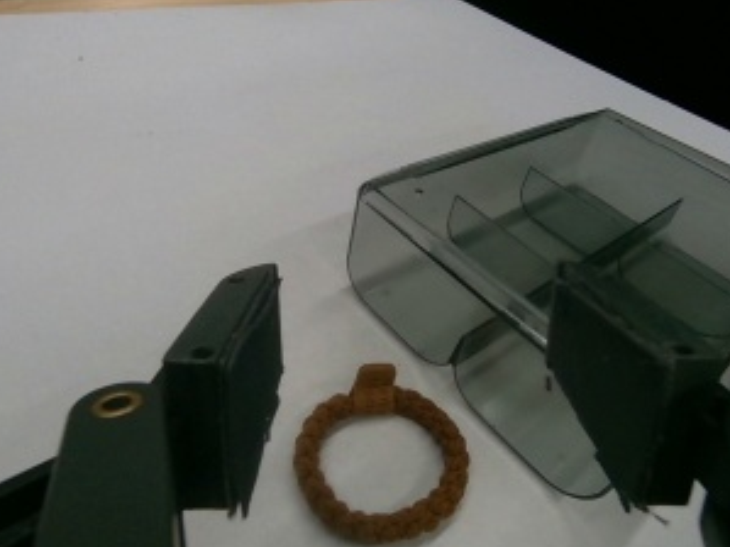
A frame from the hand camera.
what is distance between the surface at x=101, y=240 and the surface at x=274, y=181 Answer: ~3.5 inches
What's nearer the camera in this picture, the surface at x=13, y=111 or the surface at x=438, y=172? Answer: The surface at x=438, y=172
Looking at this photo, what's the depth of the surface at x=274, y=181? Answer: ~10.5 inches
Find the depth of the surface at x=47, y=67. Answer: ~12.2 inches
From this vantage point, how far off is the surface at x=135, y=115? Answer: ~11.4 inches
